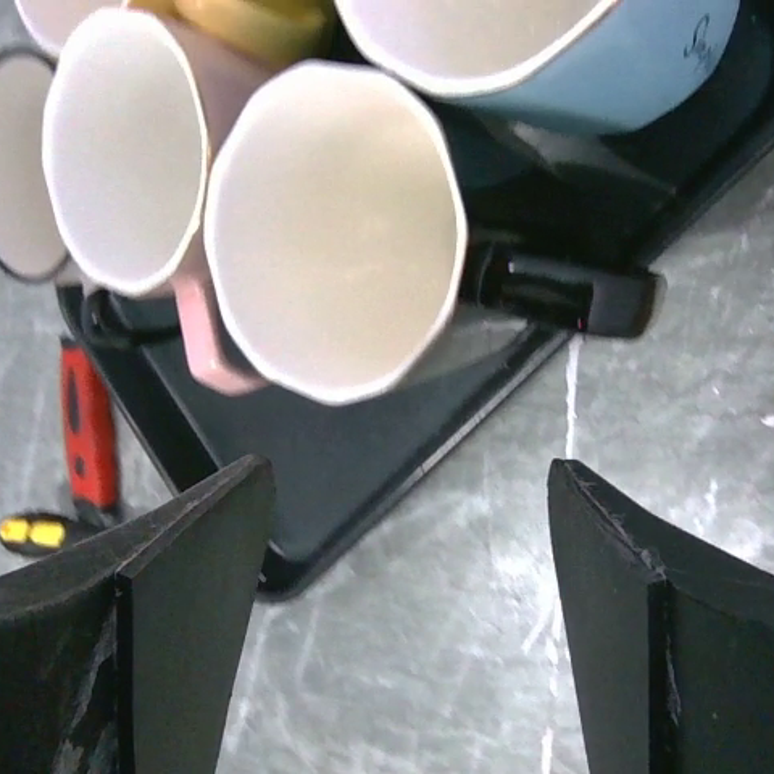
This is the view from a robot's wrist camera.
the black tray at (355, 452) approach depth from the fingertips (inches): 4
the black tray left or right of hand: left
